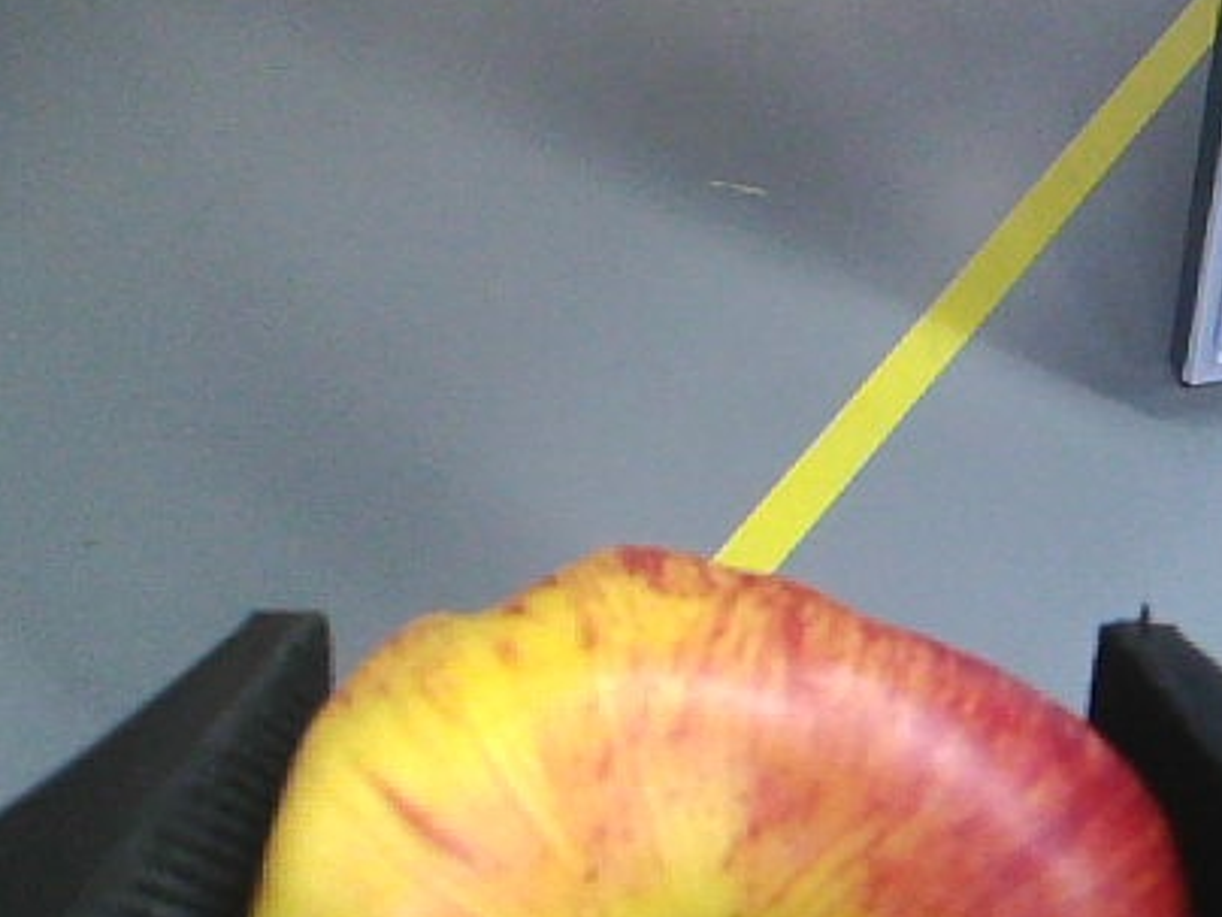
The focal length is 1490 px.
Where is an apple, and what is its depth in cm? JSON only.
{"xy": [666, 839], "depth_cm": 9.2}
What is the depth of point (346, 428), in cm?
149.6
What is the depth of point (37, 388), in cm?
159.7
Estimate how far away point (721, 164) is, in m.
1.687
